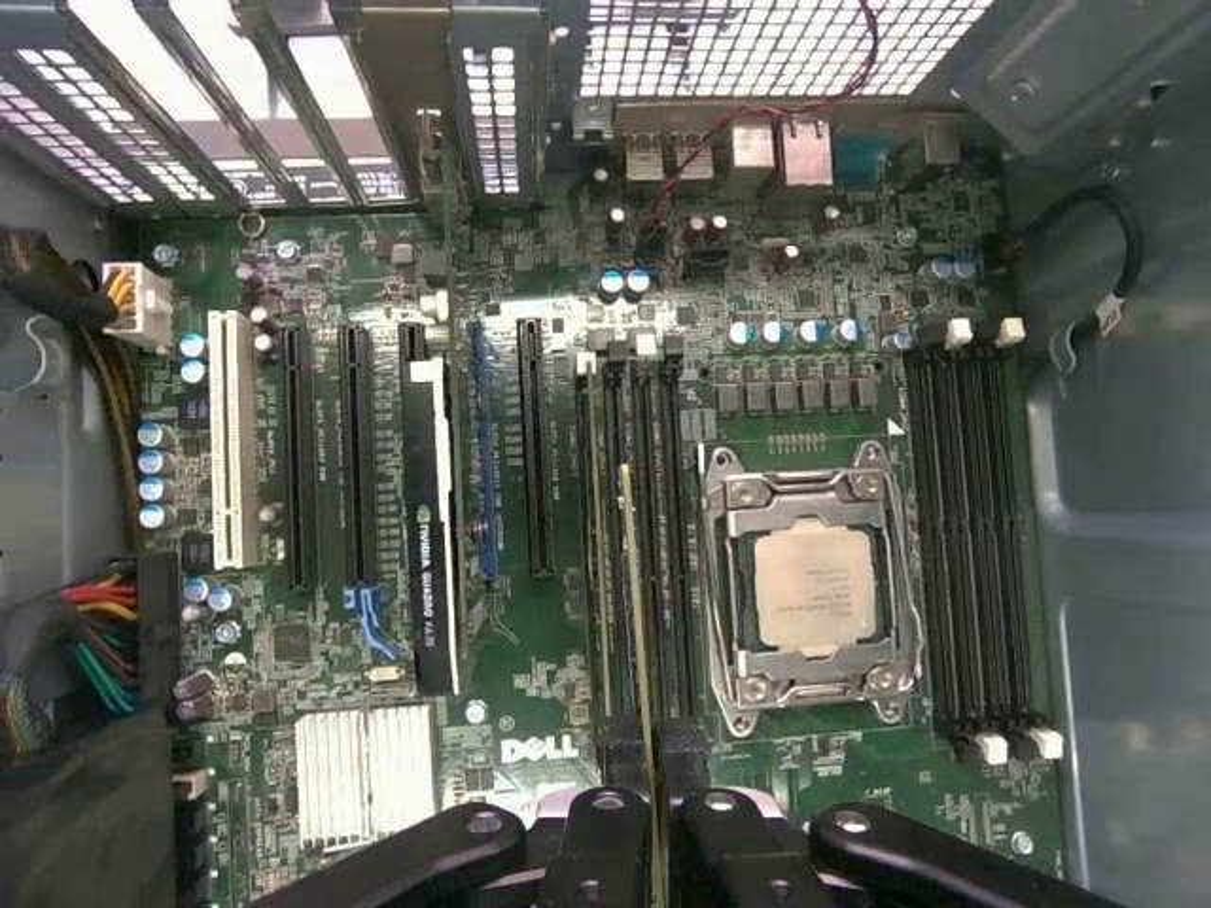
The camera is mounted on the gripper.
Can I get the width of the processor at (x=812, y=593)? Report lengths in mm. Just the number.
44

